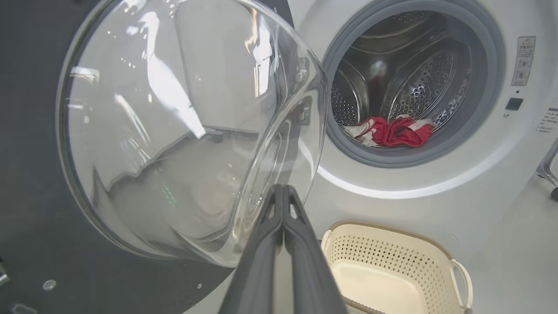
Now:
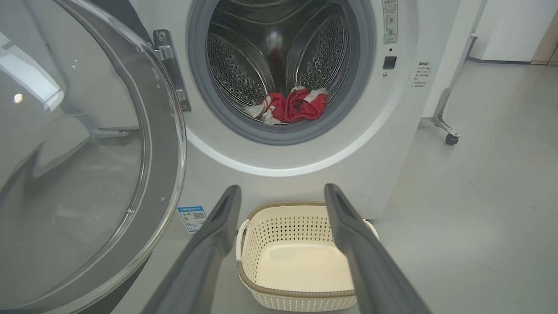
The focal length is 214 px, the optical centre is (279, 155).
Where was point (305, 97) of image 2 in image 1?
[410, 125]
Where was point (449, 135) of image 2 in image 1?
[555, 189]
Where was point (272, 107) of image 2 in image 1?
[373, 130]
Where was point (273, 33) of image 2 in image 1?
[379, 62]
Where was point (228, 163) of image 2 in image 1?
[323, 173]
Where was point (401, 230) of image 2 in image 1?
[489, 285]
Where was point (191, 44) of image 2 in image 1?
[322, 66]
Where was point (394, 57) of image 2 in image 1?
[520, 99]
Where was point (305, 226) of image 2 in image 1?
[382, 251]
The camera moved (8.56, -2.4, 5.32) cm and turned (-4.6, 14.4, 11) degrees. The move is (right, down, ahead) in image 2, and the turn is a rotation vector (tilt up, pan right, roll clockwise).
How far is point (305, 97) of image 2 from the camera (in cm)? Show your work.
Same point in image 1: (410, 125)
Lens distortion: small
With the camera's turn undone = (410, 125) rotated by (4.6, -14.4, -11) degrees = (338, 94)
Disparity in x = 338 - 305 = 33 px
Pixels from centre = 338 - 279 = 59 px
Depth = (focal length * move right - pixels from centre * move ahead) / disparity = (214 * 8.56 - 59 * 5.32) / 33 = (1831.84 - 313.88) / 33 = 1517.96 / 33 = 46.0 cm
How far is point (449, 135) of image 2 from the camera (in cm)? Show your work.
Same point in image 1: (555, 189)
Lens distortion: too large to triangulate
Depth by eye ~ 99.8 cm
